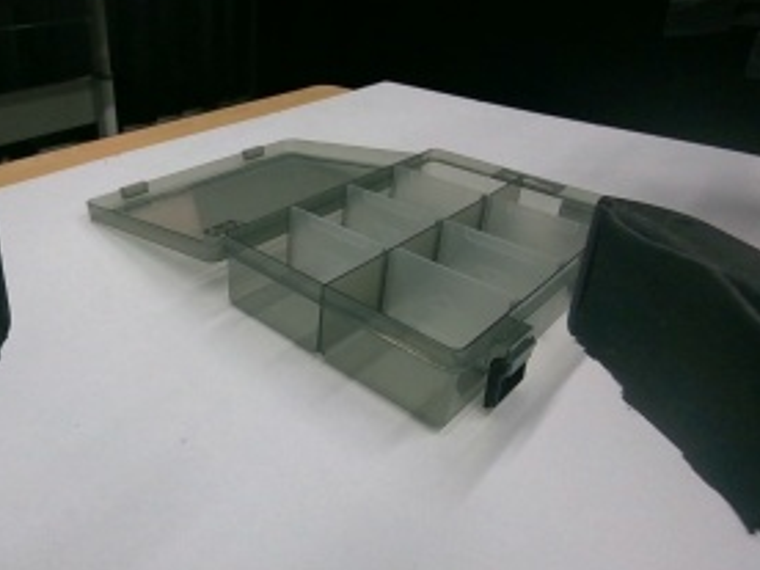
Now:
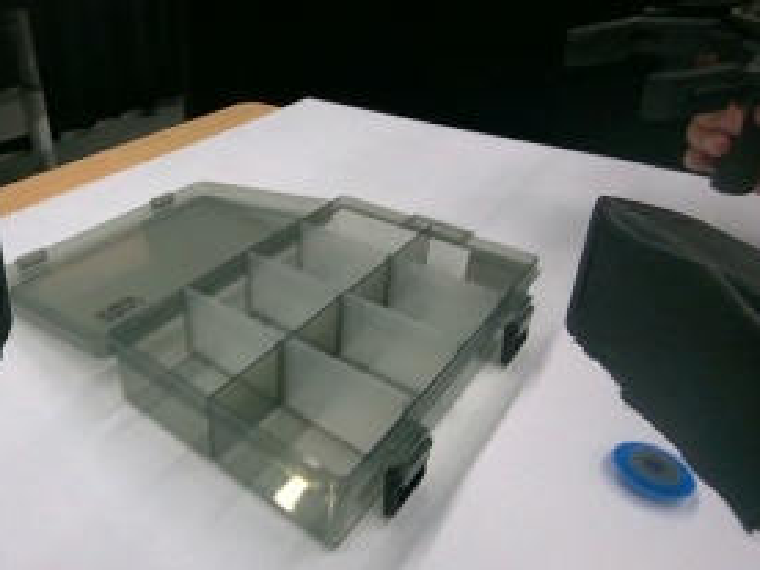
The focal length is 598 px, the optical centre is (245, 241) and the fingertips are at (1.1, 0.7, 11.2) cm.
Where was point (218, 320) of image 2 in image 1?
[324, 234]
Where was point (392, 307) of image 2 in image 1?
[490, 233]
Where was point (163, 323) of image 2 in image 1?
[267, 240]
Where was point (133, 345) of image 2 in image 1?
[253, 247]
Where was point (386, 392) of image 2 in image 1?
[493, 291]
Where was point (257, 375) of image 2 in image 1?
[360, 282]
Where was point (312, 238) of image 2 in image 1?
[407, 178]
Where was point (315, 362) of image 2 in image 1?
[421, 266]
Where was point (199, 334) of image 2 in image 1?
[301, 250]
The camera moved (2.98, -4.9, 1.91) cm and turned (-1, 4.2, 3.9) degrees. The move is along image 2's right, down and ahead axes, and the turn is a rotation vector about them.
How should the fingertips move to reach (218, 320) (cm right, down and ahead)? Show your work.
Same point in image 1: (324, 234)
Lens distortion: small
Corrected for the turn = (324, 234) rotated by (1, -4.2, -3.9) degrees = (279, 220)
Shift in y = 220 - 320 = -100 px
Pixels from centre = 220 - 241 = -21 px
Depth = (focal length * move down - pixels from centre * move ahead) / shift = (598 * (-4.9) - (-21) * 1.91) / (-100) = (-2930.2 - (-40.11)) / (-100) = -2890.09 / (-100) = 28.9 cm
Right of the camera = (x - centre x) * depth / focal length = (218 - 245) * 28.9 / 598 = -1.3 cm
Down from the camera = (y - centre y) * depth / focal length = (320 - 241) * 28.9 / 598 = 3.8 cm
Offset = (right, down, depth) - fingertips = (-1.3, 3.8, 28.9) - (1.1, 0.7, 11.2) = (-2.4, 3.1, 17.7) cm
Is that point where the fingertips would close? no
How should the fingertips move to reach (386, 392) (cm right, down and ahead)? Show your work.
Same point in image 1: (493, 291)
Lens distortion: small
Corrected for the turn = (493, 291) rotated by (1, -4.2, -3.9) degrees = (445, 264)
Shift in y = 264 - 392 = -128 px
Pixels from centre = 264 - 241 = 23 px
Depth = (focal length * move down - pixels from centre * move ahead) / shift = (598 * (-4.9) - 23 * 1.91) / (-128) = (-2930.2 - 43.93) / (-128) = -2974.13 / (-128) = 23.2 cm
Right of the camera = (x - centre x) * depth / focal length = (386 - 245) * 23.2 / 598 = 5.5 cm
Down from the camera = (y - centre y) * depth / focal length = (392 - 241) * 23.2 / 598 = 5.9 cm
Offset = (right, down, depth) - fingertips = (5.5, 5.9, 23.2) - (1.1, 0.7, 11.2) = (4.4, 5.2, 12.0) cm
Is that point where the fingertips would close? no
